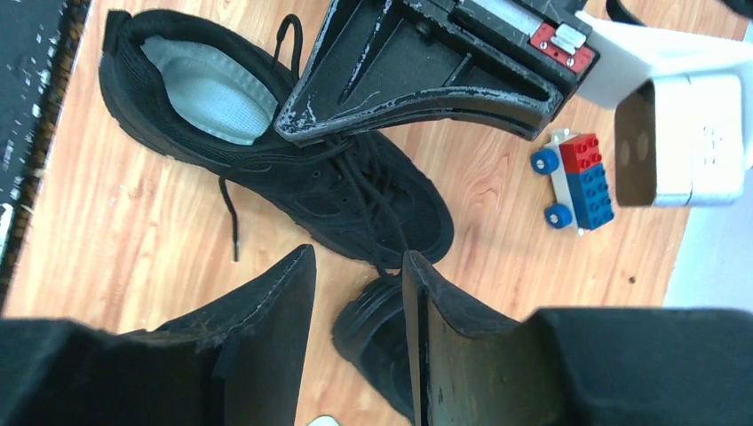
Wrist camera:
If this photo were printed mirror-reversed across a two-page spread, which page would the insole located at (223, 101) be on, right or left?
Right
If the image were rotated 180 degrees, which side would the black shoe located at (197, 88) be on, left or right?
Right
